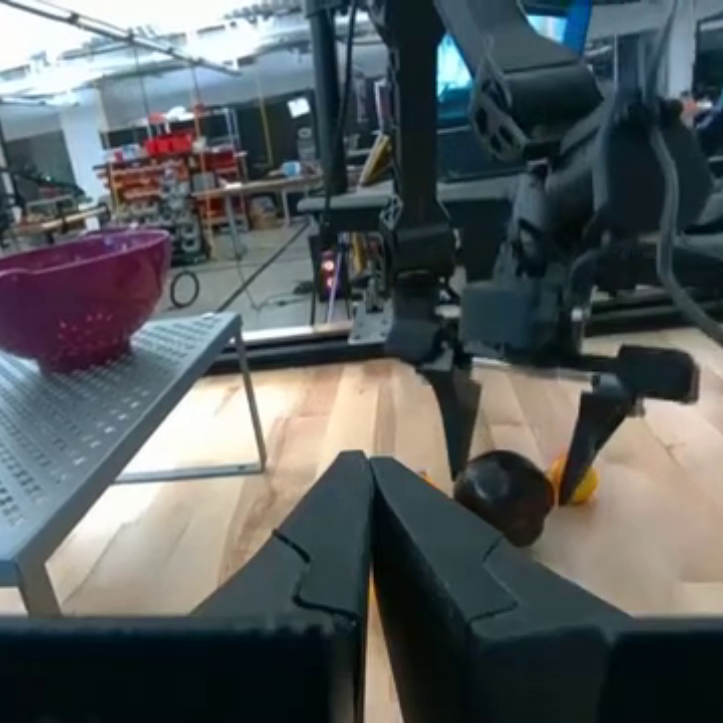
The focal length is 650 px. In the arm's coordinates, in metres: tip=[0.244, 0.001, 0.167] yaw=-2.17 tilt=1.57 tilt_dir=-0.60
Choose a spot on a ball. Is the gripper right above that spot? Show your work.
Ball: at (505, 493)
Where the gripper would land: below the picture
Error right in the picture ≈ 0.076 m
Error up in the picture ≈ 0.222 m
Picture right, in the arm's axes = (cos(yaw), sin(yaw)) = (cos(-2.17), sin(-2.17)) = (-0.564, -0.826)
Picture up, in the arm's axes = (-sin(yaw), cos(yaw)) = (0.826, -0.564)
Move = error right * picture right + error up * picture up = 0.076 * (-0.564, -0.826) + 0.222 * (0.826, -0.564) = (0.141, -0.188) m
New position = tip + move = (0.244, 0.001) + (0.141, -0.188) = (0.385, -0.187) m
Length of the move = sqrt(0.141^2 + (-0.188)^2) = 0.235 m
Lined up (within 0.02 m)? 0.235 >= 0.02, so no
